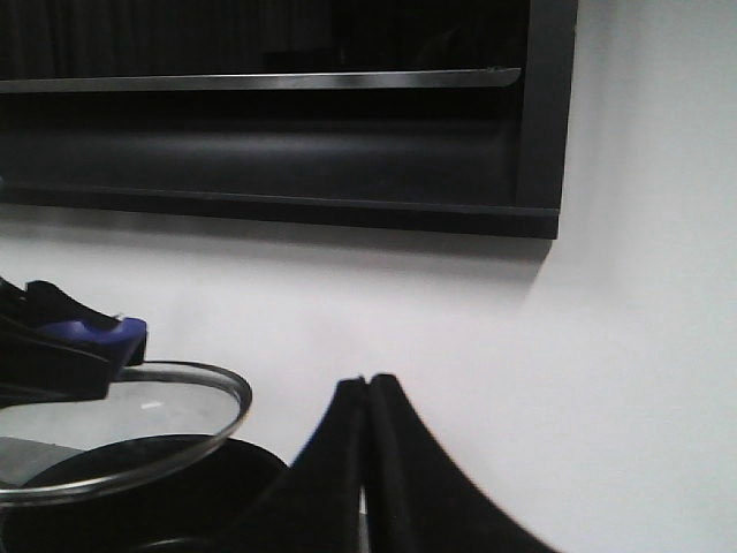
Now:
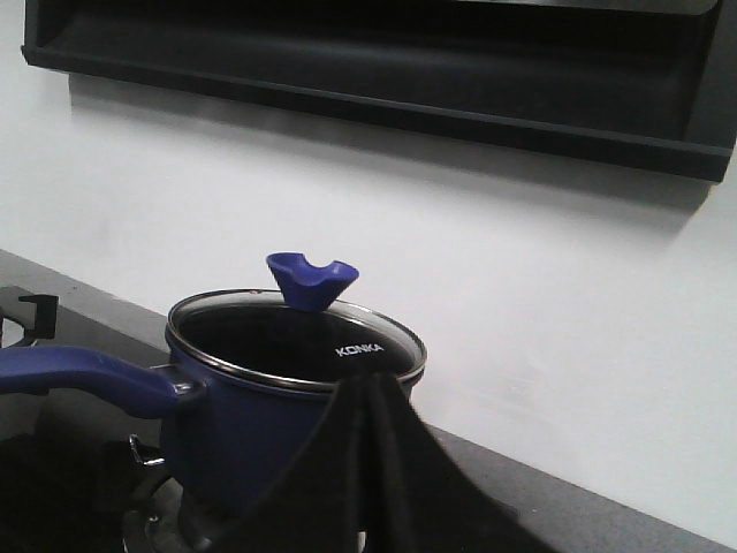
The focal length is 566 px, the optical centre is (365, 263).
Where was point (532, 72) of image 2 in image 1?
[372, 149]
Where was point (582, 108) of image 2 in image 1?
[423, 180]
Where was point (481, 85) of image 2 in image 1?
[327, 167]
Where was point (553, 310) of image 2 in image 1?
[437, 371]
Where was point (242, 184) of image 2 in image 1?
[105, 289]
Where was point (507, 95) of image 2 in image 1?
[352, 173]
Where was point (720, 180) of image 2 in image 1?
[555, 236]
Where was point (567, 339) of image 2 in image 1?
[455, 397]
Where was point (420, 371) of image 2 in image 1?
hidden
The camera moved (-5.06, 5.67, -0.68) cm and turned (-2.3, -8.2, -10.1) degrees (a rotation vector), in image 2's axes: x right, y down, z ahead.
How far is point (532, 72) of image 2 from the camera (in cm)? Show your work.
Match in image 1: (372, 149)
Lens distortion: small
Corrected for the turn = (372, 149) rotated by (2.3, 8.2, 10.1) degrees = (476, 134)
Shift in y = 134 - 72 = 62 px
Pixels from centre = 134 - 263 = -129 px
Depth = (focal length × move down - pixels from centre × move ahead) / shift = (566 × 5.67 - (-129) × (-0.68)) / 62 = (3209.22 - 87.72) / 62 = 3121.5 / 62 = 50.3 cm
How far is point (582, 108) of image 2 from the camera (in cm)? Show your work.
Match in image 1: (423, 180)
Lens distortion: small
Corrected for the turn = (423, 180) rotated by (2.3, 8.2, 10.1) degrees = (523, 173)
Shift in y = 173 - 108 = 65 px
Pixels from centre = 173 - 263 = -90 px
Depth = (focal length × move down - pixels from centre × move ahead) / shift = (566 × 5.67 - (-90) × (-0.68)) / 65 = (3209.22 - 61.2) / 65 = 3148.02 / 65 = 48.4 cm
